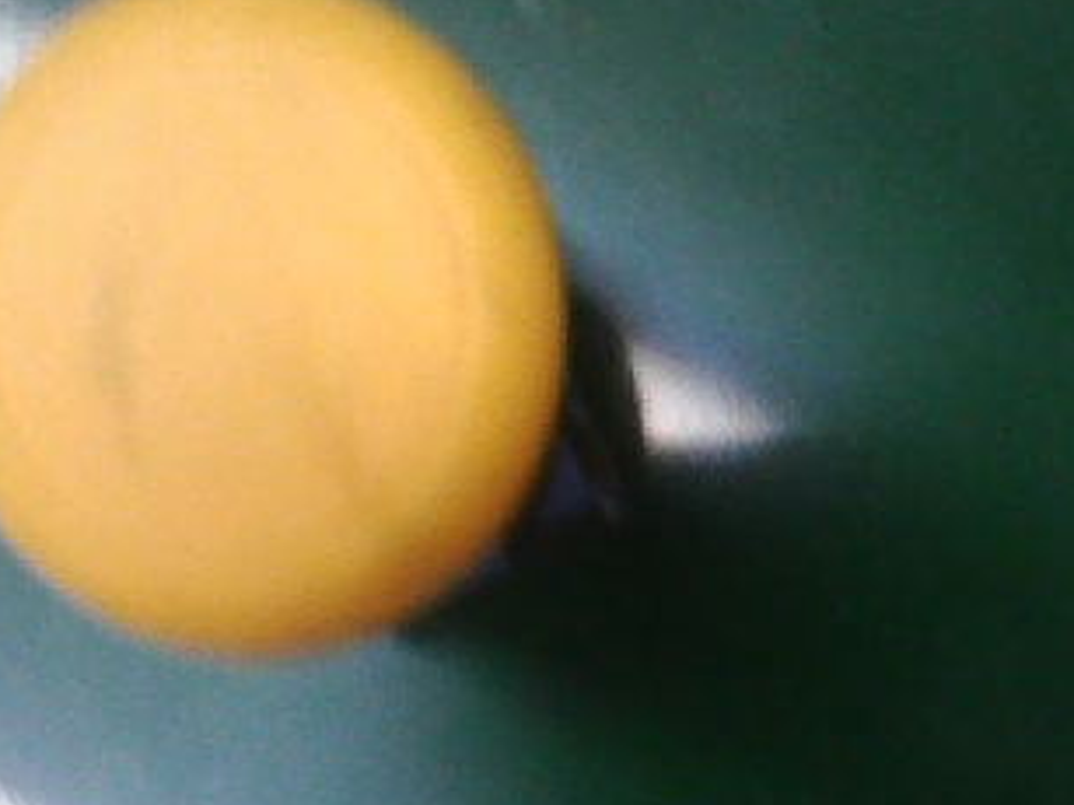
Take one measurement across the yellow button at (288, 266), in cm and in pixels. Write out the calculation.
Actual span: about 3.8 cm
Edge pixels: (59, 582), (446, 50)
Span in the image = sqrt((446 - 59)^2 + (582 - 50)^2) = 658 px
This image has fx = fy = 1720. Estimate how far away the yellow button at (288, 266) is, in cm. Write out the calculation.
Distance from the camera = focal length * actual span / span in the image = 1720 * 3.8 / 658 = 9.9 cm
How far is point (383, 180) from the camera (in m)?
0.096
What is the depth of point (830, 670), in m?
0.174
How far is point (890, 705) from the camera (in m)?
0.174
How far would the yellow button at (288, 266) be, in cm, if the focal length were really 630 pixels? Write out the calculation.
Distance from the camera = focal length * actual span / span in the image = 630 * 3.8 / 658 = 3.6 cm
